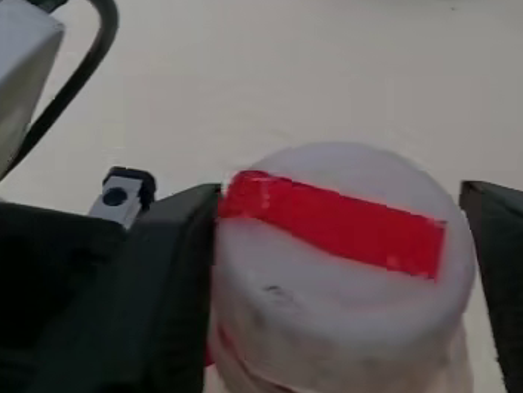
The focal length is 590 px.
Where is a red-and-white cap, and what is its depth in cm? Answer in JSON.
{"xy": [329, 238], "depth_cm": 8.6}
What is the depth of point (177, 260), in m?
0.07
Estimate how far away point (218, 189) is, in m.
0.09
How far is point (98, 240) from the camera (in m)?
0.12
